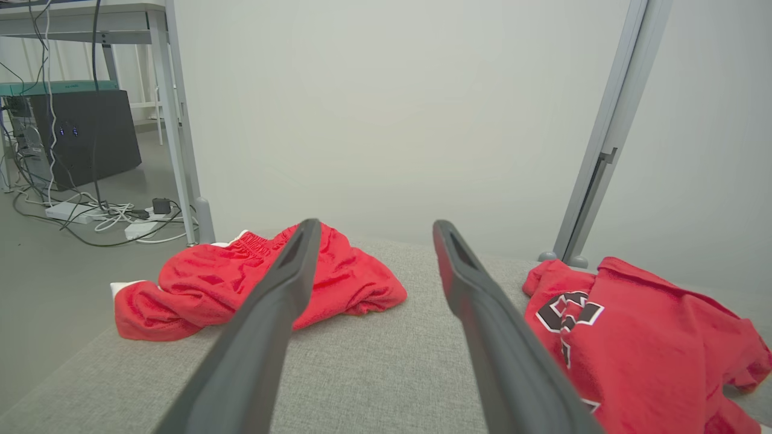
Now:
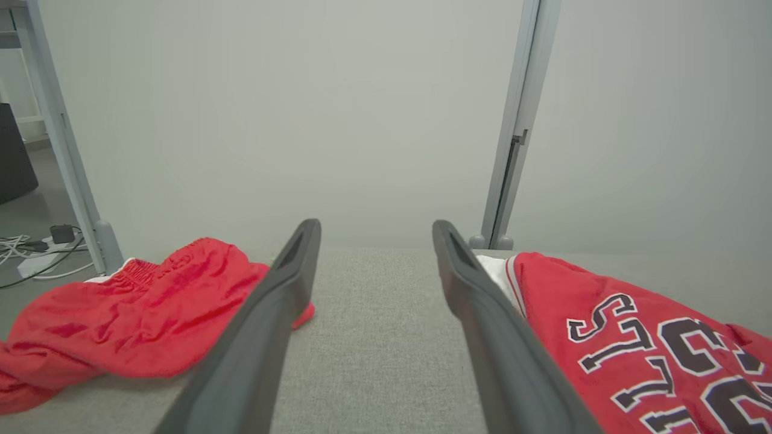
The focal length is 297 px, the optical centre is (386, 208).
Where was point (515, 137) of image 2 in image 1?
[602, 155]
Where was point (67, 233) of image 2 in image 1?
[165, 206]
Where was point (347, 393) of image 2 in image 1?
[443, 370]
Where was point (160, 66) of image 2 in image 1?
[270, 67]
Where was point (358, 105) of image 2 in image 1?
[442, 112]
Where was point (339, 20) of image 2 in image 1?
[434, 31]
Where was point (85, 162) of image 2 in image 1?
[196, 146]
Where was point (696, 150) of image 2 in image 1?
out of view
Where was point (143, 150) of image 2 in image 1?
[245, 140]
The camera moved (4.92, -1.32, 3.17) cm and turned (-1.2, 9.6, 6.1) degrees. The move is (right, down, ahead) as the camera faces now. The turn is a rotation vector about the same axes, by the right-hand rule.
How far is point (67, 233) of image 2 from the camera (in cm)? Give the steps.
Same point in image 1: (165, 206)
Lens distortion: too large to triangulate
Estimated depth ≈ 102.3 cm
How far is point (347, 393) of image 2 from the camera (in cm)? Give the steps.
Same point in image 1: (443, 370)
Lens distortion: small
With the camera's turn undone = (443, 370) rotated by (1.2, -9.6, -6.1) degrees = (408, 354)
Disparity in x = 408 - 347 = 61 px
Pixels from centre = 408 - 386 = 22 px
Depth = (focal length * move right - pixels from centre * move ahead) / disparity = (297 * 4.92 - 22 * 3.17) / 61 = (1461.24 - 69.74) / 61 = 1391.5 / 61 = 22.8 cm
